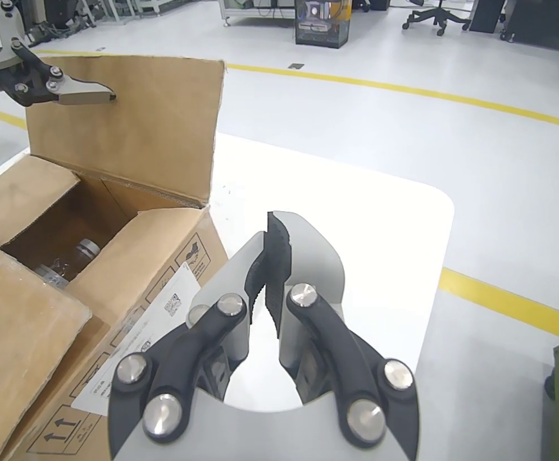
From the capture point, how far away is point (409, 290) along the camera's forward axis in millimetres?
359

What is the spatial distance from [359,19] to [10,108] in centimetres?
382.6

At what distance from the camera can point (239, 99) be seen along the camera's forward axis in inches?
79.77

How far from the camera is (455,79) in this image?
6.619ft

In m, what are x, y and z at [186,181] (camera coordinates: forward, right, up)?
(0.254, -0.090, 0.046)

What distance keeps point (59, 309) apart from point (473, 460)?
3.309 ft

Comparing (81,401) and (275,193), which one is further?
(275,193)

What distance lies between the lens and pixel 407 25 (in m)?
2.786

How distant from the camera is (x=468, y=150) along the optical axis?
148.6cm

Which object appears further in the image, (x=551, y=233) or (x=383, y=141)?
(x=383, y=141)

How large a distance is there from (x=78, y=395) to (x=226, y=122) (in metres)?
1.879

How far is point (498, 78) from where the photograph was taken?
1998 millimetres

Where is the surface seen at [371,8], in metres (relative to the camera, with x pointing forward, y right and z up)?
(3.270, 1.129, 2.749)

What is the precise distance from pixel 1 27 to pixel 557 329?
4.763ft

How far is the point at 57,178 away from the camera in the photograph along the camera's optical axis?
29.9cm

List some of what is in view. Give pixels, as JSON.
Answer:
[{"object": "clear glass jar", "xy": [80, 253]}]

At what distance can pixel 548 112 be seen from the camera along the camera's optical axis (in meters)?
1.687
